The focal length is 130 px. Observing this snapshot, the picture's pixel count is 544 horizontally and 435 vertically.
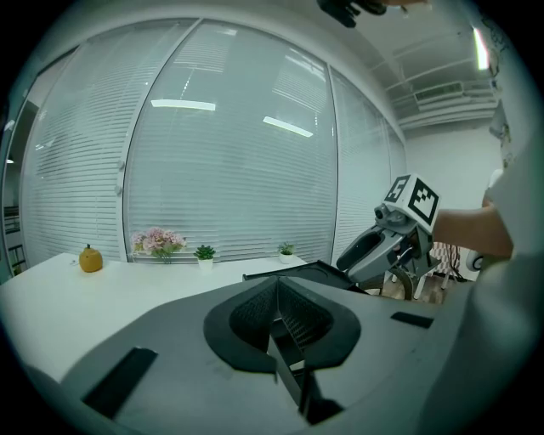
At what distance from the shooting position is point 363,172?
2.879 feet

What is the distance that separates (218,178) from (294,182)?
35.1 cm

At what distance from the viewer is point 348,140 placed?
0.782m

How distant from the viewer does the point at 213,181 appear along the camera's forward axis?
462mm

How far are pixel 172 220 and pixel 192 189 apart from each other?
0.461 ft

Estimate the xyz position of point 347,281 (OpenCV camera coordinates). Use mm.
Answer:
(185, 163, 277)

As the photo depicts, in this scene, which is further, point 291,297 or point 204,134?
point 204,134

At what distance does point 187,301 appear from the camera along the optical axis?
0.061m

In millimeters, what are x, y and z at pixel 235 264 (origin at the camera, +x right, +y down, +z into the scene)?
(-151, 192, 487)

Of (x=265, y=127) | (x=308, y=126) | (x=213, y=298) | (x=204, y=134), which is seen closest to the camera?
(x=213, y=298)

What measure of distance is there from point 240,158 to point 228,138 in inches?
3.93

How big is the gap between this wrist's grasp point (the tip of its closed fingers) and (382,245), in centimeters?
15.6

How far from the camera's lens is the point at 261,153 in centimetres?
53.0

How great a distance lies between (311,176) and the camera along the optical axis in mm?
654

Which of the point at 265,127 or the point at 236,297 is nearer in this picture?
the point at 236,297

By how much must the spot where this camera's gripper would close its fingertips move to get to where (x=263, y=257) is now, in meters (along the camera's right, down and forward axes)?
(-0.055, 0.134, 0.462)

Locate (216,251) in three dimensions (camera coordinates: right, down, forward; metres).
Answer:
(-0.232, 0.142, 0.488)

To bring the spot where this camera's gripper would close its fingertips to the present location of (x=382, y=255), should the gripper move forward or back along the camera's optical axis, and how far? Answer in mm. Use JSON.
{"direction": "forward", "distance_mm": 30}

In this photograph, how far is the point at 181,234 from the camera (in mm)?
426

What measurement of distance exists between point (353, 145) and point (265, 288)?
44.03 inches

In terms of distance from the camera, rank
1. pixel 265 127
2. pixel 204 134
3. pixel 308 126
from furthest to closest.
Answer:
1. pixel 308 126
2. pixel 265 127
3. pixel 204 134

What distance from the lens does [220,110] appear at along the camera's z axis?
17.13 inches

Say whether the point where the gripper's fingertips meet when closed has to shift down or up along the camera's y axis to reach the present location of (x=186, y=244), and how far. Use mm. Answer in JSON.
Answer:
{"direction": "down", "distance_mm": 52}

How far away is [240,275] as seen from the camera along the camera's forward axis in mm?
411

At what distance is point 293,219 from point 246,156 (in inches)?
14.25

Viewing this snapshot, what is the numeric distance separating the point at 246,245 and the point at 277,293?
0.457 m

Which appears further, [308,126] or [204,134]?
[308,126]
